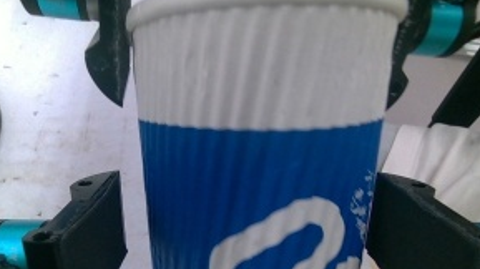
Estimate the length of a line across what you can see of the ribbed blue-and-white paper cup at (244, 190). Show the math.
Real span ≈ 4.5 cm
Endpoints: (146, 190), (372, 190)
Apparent span = 372 - 146 = 226 px
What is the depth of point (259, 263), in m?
0.07
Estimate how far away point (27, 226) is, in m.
0.08
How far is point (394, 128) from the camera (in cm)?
35.2
